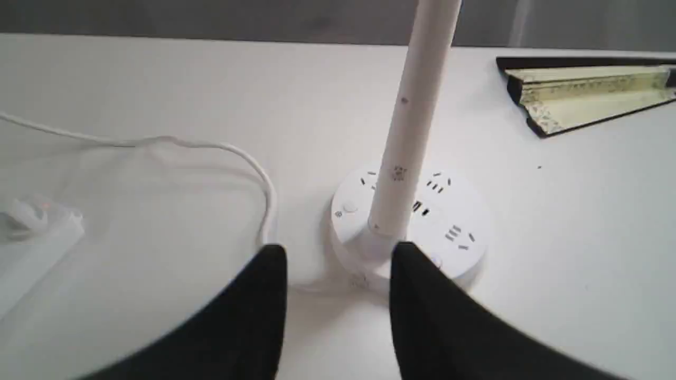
Input: Give me the side offset to the white plug strip at 31,233, measured from the fingertips. Measure in centimetres. Reply in plain English.
Output: The lateral move that lines the hand up with the white plug strip at 31,233 is 25.5 centimetres to the left.
Input: Give the depth of the white plug strip at 31,233 relative to the camera. Measure in centimetres. Reply in plain English.
Output: From the viewpoint of this photo, the white plug strip at 31,233 is 40.8 centimetres away.
